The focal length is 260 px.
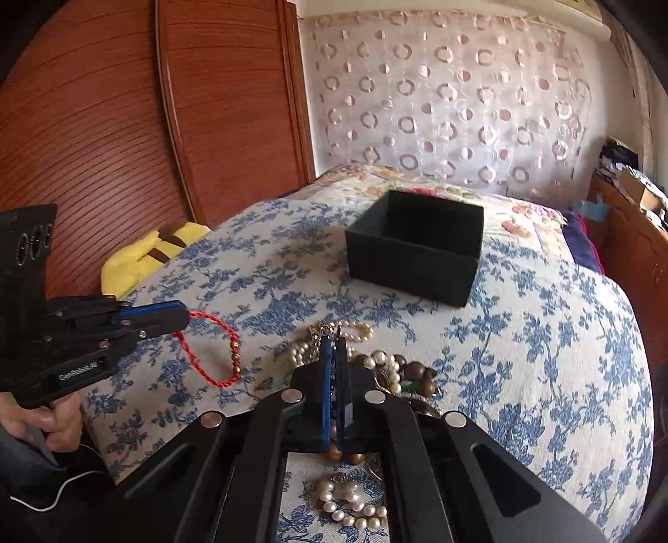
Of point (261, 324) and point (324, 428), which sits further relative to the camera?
point (261, 324)

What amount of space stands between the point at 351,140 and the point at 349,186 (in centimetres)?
108.4

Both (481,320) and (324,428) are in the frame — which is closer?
(324,428)

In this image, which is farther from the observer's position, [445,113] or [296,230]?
[445,113]

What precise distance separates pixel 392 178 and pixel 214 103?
983mm

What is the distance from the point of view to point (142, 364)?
0.668 ft

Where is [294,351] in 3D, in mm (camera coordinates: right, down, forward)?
(-29, 54, 194)

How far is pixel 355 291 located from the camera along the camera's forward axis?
0.259 metres

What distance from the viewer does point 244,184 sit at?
1.031m

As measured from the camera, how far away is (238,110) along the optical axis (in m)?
0.857

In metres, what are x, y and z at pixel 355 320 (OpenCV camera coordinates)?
(0.020, 0.035, 0.230)

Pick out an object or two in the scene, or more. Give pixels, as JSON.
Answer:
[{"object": "red cord bracelet", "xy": [217, 355]}]

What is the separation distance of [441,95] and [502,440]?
2.092m

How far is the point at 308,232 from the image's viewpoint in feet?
1.204

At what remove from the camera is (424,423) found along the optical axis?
0.227 feet

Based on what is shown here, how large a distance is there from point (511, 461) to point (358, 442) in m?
0.046

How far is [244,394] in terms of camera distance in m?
0.180

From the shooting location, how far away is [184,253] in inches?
14.43
